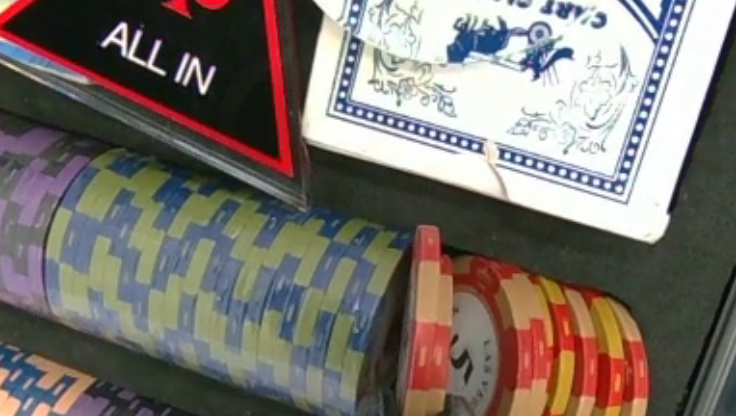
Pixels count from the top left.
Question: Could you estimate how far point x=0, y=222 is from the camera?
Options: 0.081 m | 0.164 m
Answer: 0.164 m

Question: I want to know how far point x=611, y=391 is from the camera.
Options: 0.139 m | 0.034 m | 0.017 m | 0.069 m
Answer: 0.139 m

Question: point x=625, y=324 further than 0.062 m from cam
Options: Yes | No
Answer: Yes

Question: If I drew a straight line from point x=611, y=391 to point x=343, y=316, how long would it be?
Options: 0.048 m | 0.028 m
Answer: 0.048 m

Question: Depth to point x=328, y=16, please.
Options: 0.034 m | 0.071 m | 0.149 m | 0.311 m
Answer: 0.149 m

